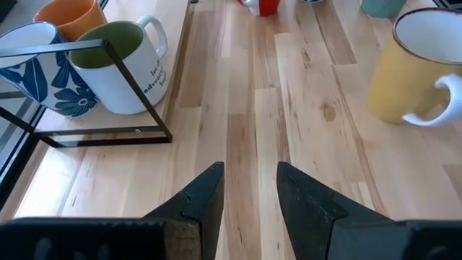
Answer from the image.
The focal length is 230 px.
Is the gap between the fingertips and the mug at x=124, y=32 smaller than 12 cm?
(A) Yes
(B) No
B
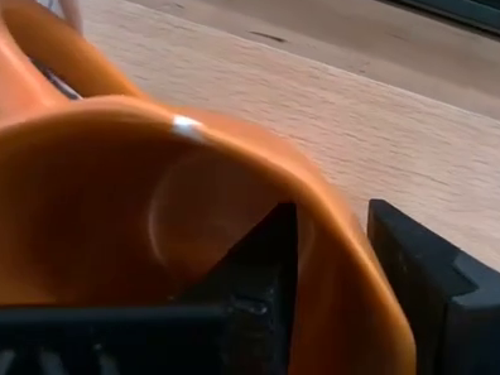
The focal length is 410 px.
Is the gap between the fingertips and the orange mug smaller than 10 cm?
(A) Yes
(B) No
A
